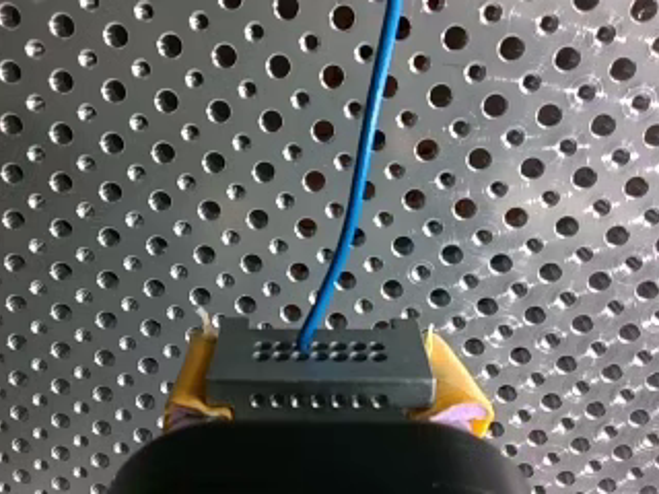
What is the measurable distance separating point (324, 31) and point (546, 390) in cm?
17.8

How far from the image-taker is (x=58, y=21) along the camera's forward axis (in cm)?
22.7

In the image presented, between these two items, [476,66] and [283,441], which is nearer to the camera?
[283,441]

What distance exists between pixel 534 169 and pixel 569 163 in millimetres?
12

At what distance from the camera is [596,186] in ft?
0.790

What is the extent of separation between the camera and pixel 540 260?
25.3 centimetres

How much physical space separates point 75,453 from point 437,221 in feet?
0.688

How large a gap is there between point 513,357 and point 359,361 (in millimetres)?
177

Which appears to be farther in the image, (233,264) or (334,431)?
(233,264)

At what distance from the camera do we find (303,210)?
9.80 inches

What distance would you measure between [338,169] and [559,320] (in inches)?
4.43

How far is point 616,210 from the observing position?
0.801 feet

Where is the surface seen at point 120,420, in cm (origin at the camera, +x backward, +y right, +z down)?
(-29.3, -10.0, 8.3)

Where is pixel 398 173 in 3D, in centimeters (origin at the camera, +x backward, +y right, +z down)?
(-24.6, 2.7, -2.9)

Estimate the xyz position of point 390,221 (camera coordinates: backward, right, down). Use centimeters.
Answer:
(-25.2, 2.5, -1.0)

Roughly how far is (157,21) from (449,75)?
107mm

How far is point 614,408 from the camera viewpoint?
0.278m

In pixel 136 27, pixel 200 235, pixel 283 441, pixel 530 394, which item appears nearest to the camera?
pixel 283 441

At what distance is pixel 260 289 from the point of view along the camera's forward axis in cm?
26.3

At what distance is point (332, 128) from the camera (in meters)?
0.240

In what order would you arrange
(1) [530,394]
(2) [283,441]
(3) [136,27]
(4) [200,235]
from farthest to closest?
1. (1) [530,394]
2. (4) [200,235]
3. (3) [136,27]
4. (2) [283,441]

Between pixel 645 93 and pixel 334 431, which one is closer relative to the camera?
pixel 334 431

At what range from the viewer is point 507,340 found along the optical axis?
0.877 feet
